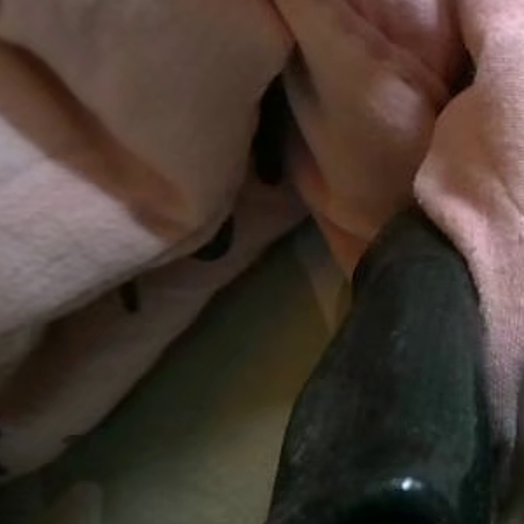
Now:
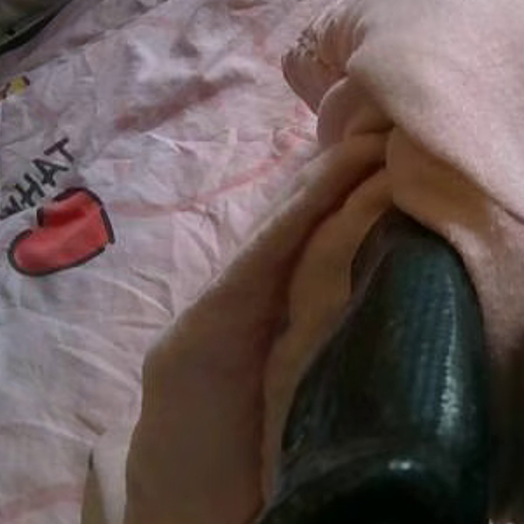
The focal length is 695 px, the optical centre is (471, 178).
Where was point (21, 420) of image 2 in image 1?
out of view
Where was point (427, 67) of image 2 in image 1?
moved
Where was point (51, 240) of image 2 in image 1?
out of view
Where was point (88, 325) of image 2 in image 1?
out of view
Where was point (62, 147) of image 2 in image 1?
out of view
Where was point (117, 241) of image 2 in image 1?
out of view
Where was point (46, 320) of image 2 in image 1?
out of view
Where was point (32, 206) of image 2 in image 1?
out of view
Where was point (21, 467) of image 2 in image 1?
out of view
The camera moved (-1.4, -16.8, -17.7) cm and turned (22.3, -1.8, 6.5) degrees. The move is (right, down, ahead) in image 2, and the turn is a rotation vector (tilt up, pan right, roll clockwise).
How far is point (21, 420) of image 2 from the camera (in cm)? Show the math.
Match in image 1: out of view, so can't triangulate
Estimated depth ≈ 38.4 cm
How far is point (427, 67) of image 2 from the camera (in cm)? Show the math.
Match in image 1: it moved, so can't triangulate
Estimated depth ≈ 8.2 cm
